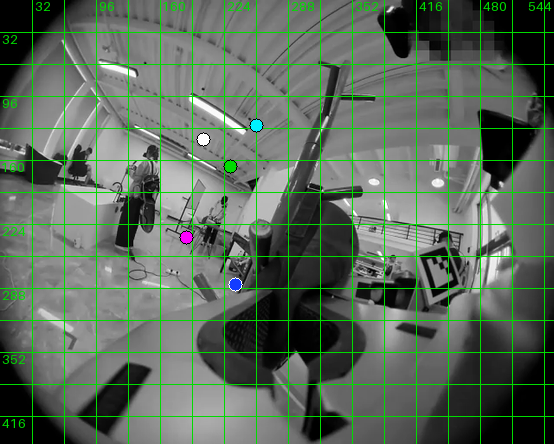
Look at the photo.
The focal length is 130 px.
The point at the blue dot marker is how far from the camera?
Depth: 2.26 m.
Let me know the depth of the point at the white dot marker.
Approximately 3.38 m.
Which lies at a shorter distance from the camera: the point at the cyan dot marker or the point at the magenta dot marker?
the point at the cyan dot marker
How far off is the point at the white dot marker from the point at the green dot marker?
It's about 1.45 m.
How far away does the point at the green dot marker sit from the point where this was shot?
The point at the green dot marker sits about 4.66 m away.
